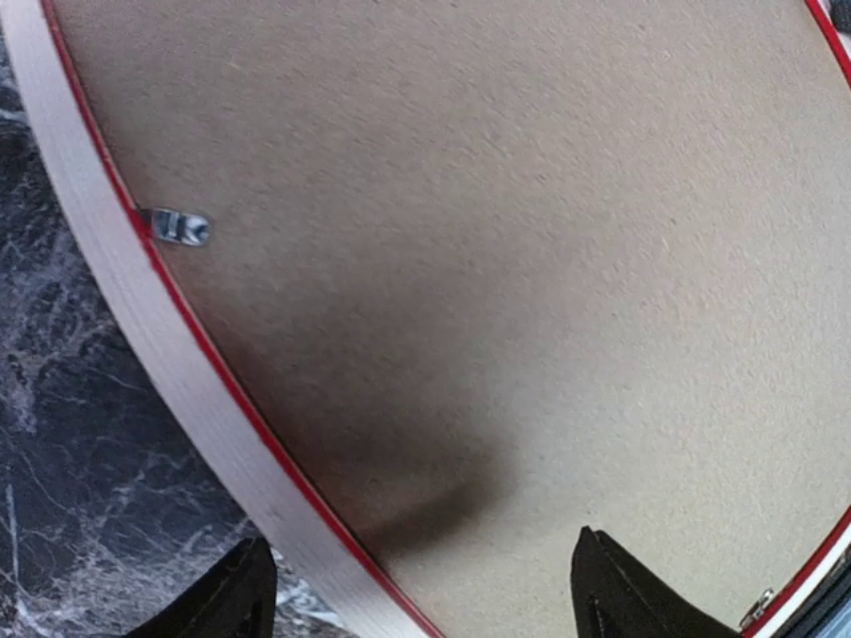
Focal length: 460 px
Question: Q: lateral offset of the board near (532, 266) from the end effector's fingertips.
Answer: right: 2.8 centimetres

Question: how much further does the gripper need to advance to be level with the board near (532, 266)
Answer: 4.9 centimetres

